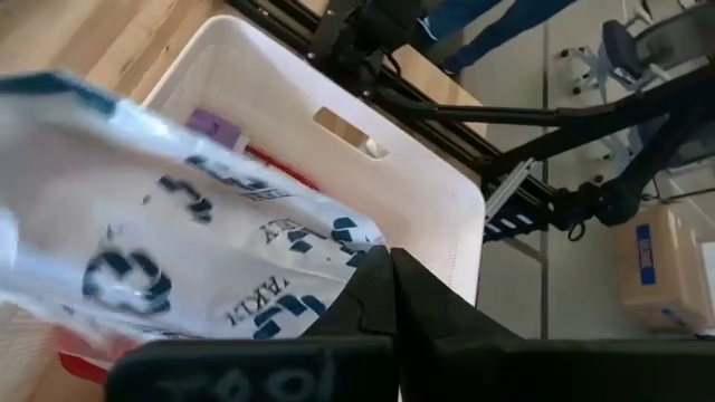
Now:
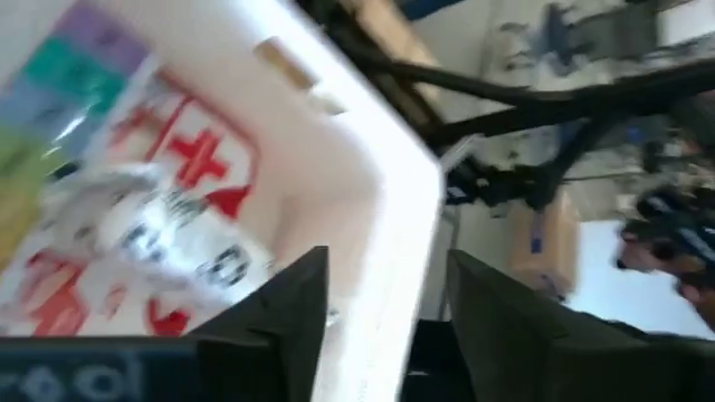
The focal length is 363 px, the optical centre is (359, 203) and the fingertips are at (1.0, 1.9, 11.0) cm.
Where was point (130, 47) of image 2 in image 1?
[229, 130]
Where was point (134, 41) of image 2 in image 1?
[233, 126]
